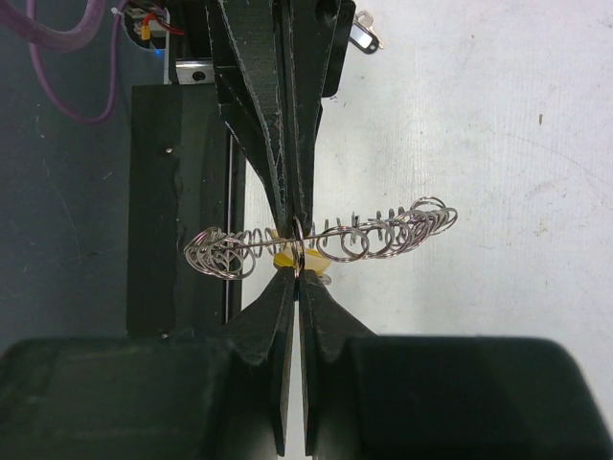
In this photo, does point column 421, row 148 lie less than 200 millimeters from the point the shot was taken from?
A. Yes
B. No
B
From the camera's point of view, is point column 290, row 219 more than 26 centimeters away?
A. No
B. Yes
A
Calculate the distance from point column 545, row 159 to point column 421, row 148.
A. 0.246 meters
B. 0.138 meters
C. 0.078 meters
B
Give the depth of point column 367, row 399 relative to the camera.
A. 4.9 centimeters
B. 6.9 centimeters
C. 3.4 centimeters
C
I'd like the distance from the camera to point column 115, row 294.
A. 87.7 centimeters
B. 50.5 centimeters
B
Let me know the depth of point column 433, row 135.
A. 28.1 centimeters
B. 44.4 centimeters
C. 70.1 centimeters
B
